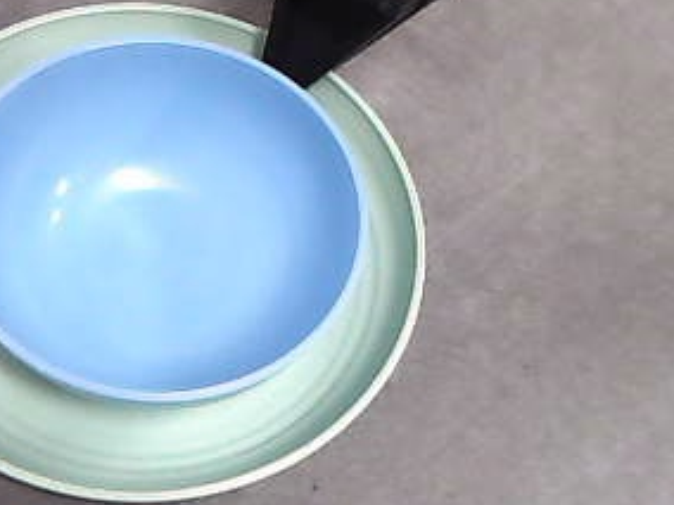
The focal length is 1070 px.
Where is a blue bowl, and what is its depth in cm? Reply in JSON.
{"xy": [153, 226], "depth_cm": 42.0}
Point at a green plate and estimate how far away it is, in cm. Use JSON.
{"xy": [70, 442], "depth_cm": 35.9}
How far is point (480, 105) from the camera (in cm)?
50.2
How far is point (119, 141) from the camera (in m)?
0.42
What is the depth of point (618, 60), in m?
0.54
